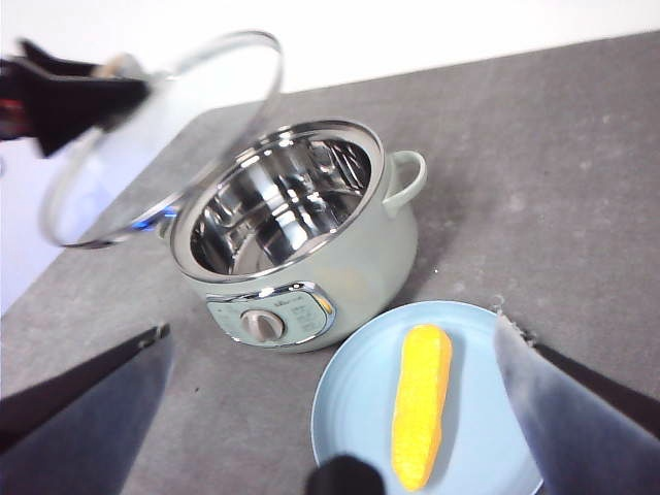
L/R offset from the gripper to the light-blue plate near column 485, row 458 = 11.0 centimetres right.
tool tip to the light-blue plate along axis = 15.1 centimetres.
end effector to the glossy yellow corn cob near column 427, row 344 axial = 21.7 centimetres.
the glossy yellow corn cob L-R distance from jaws = 7.5 centimetres right.
Up/down to aim the fingers at the light-blue plate (camera frame) = Down.
